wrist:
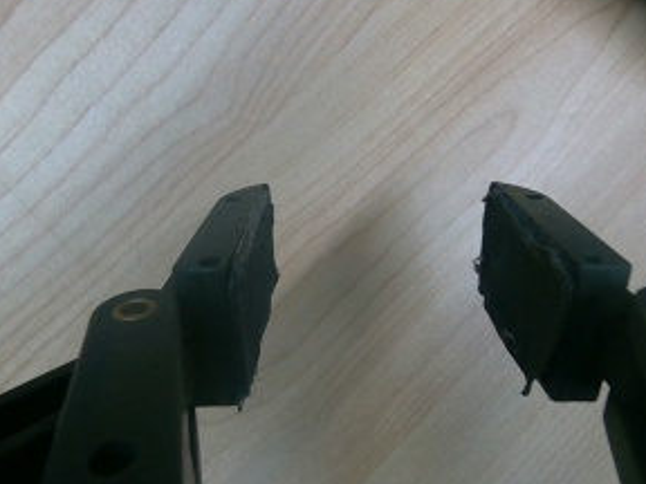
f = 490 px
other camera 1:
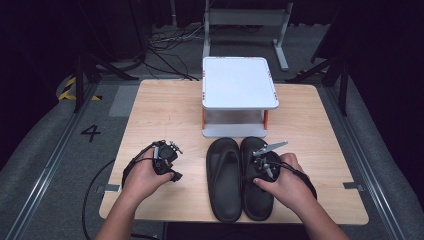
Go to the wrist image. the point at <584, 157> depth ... 14.1 cm.
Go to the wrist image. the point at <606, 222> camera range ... 14.2 cm.
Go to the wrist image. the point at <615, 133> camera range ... 14.0 cm.
